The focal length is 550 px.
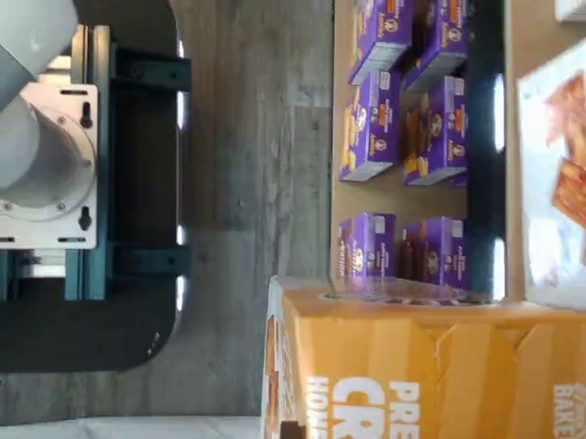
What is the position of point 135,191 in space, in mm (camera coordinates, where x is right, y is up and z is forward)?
(-211, 48, 703)

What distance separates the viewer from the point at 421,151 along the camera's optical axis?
0.921 meters

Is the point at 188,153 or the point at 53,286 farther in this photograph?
the point at 188,153

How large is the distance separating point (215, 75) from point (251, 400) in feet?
2.024

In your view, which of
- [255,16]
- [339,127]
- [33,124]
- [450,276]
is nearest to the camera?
[33,124]

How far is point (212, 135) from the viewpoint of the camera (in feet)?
3.452

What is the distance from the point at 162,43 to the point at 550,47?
50.9cm

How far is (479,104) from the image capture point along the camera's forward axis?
1.331 feet

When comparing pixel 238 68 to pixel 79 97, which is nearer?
pixel 79 97

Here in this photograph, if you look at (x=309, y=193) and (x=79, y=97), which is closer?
(x=79, y=97)

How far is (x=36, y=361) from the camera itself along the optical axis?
2.212 feet

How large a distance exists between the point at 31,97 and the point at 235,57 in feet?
1.681

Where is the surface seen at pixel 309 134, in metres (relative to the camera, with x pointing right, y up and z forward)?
(0.018, 0.185, 1.076)

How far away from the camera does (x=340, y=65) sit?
102.5cm

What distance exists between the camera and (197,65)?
41.67 inches

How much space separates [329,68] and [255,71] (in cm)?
14.4

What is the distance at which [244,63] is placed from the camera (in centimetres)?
107.0

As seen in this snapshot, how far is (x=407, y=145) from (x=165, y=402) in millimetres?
638

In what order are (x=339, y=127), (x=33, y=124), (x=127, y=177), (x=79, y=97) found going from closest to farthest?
(x=33, y=124)
(x=79, y=97)
(x=127, y=177)
(x=339, y=127)

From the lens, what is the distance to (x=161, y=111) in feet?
2.348

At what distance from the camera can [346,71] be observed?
1018 millimetres

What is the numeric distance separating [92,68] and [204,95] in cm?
41.2

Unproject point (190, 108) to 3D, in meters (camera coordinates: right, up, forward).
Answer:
(-0.209, 0.230, 1.052)
